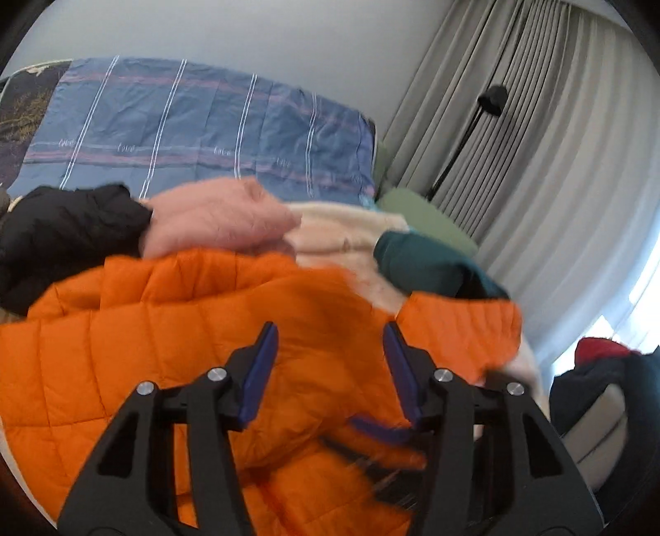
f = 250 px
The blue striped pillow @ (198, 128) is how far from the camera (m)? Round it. 0.72
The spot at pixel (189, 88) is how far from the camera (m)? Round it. 0.66
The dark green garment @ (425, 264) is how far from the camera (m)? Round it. 0.47
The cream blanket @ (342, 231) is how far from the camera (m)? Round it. 0.68
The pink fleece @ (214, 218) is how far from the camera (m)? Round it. 0.27
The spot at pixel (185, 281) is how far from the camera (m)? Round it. 0.21
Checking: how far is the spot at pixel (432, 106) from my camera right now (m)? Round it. 1.22
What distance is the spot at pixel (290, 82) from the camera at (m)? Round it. 0.97
